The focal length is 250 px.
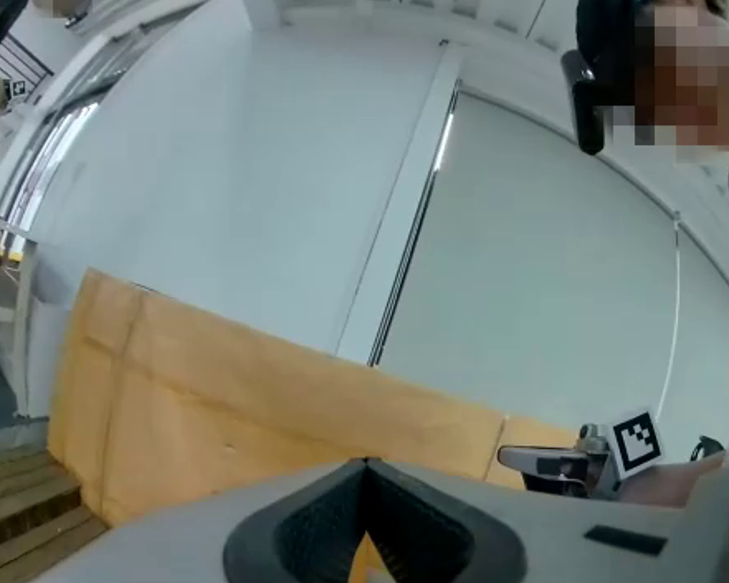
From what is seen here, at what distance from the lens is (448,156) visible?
1.040m

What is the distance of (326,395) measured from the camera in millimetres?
608

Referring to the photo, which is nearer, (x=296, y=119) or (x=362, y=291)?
(x=362, y=291)

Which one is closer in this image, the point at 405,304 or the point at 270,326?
the point at 270,326

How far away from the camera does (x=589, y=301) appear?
2.924ft

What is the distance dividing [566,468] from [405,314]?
677mm

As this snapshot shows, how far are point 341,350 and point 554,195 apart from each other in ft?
3.946

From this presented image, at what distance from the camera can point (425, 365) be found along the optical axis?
0.806 meters

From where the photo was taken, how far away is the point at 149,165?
2.937ft

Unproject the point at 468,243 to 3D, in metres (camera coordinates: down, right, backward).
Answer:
(-0.191, 0.394, -0.929)

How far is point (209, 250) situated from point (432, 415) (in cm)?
87.6

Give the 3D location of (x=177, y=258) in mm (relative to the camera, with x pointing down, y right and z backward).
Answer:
(-140, -655, -773)

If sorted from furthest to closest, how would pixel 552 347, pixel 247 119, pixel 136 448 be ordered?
pixel 247 119 > pixel 552 347 > pixel 136 448

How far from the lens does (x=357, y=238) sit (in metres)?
0.779

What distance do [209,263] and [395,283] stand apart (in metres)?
0.614

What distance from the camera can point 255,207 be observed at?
2.678 feet

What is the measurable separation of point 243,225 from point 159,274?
36.4cm

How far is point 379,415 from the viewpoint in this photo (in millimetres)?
598

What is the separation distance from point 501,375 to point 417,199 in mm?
679

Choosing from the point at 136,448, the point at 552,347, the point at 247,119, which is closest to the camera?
the point at 136,448

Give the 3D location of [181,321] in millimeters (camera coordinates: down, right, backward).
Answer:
(71, -556, -653)

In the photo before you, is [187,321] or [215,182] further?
[215,182]

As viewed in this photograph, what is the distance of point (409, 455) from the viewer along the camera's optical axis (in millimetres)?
572
